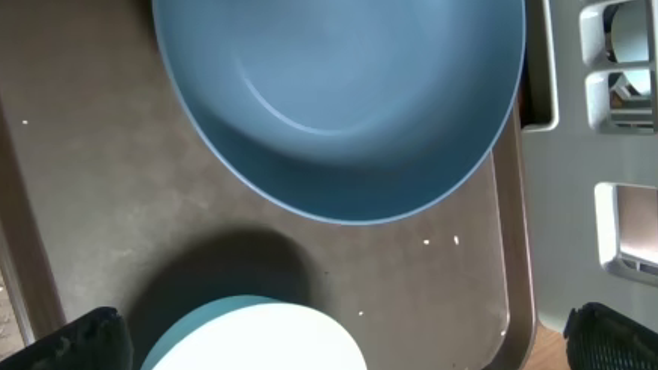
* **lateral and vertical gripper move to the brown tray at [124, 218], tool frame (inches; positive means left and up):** (4.1, -2.2)
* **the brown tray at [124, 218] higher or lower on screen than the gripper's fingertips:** higher
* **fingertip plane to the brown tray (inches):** 4.9
